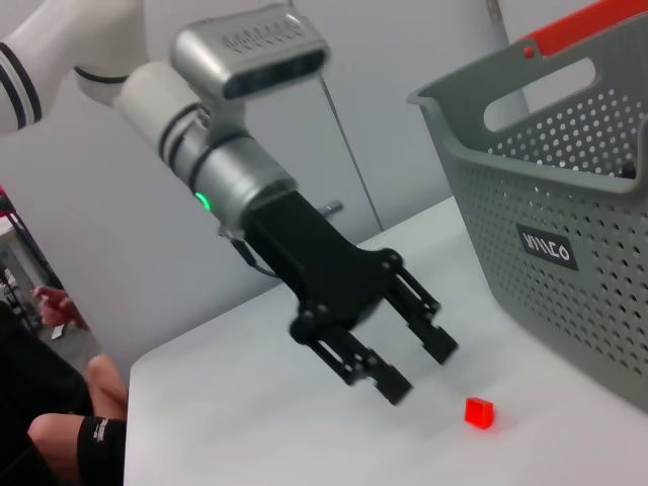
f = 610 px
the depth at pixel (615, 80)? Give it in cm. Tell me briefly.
The depth of pixel (615, 80) is 54.9 cm.
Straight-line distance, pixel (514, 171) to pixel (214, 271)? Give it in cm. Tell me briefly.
As the crow flies, pixel (514, 171) to pixel (214, 271) is 52.2 cm.
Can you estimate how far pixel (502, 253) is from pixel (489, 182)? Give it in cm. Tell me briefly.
The actual distance between pixel (489, 182) and pixel (502, 253) is close to 6.7 cm.
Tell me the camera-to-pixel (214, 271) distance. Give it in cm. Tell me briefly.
Pixel (214, 271) sits 79.9 cm from the camera.
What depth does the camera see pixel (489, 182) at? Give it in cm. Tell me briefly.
Relative to the camera, pixel (489, 182) sits at a depth of 40.7 cm.
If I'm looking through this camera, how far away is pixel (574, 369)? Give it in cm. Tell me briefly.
The camera is separated from pixel (574, 369) by 43.3 cm.
